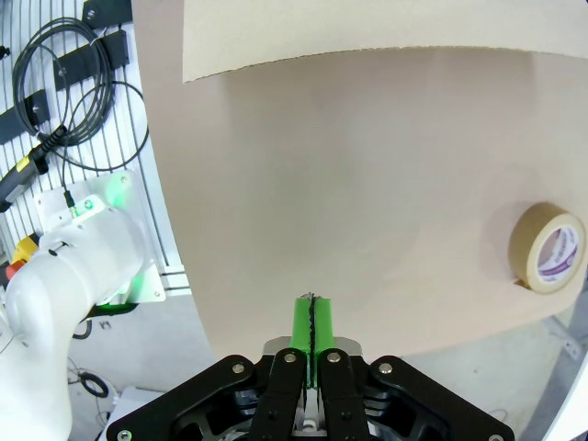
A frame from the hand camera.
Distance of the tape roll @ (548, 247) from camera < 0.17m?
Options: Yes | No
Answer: No
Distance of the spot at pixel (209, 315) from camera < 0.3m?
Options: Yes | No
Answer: No
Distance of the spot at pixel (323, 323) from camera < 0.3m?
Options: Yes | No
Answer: Yes
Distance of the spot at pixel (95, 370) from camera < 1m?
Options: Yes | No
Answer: No
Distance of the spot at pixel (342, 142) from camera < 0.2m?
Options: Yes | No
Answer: No
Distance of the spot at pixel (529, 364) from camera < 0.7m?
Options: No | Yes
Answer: No
